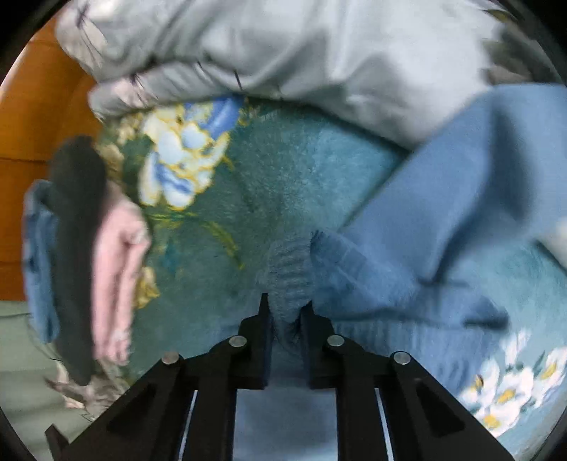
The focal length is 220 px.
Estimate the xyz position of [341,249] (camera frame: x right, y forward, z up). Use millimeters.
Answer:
(33, 119, -4)

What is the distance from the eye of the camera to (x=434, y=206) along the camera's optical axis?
0.328 feet

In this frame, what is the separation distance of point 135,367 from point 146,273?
193mm

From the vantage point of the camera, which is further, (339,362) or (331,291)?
(331,291)

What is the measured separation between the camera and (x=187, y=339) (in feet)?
0.716

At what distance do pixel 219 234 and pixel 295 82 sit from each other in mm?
146

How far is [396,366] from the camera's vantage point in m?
0.060

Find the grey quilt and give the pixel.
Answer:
(319, 53)

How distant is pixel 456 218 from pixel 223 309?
0.667 feet

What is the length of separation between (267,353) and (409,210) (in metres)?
0.105

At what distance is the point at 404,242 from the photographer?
11.1 cm

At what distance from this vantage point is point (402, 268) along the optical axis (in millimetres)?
111

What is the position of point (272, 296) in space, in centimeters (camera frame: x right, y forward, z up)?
(-0.5, 10.7, -2.7)

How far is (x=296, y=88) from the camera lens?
0.390ft

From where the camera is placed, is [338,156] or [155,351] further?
[155,351]

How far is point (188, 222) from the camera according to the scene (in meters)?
0.214

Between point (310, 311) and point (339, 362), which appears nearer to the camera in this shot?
point (339, 362)

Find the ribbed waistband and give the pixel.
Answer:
(289, 269)

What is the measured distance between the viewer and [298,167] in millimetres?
165
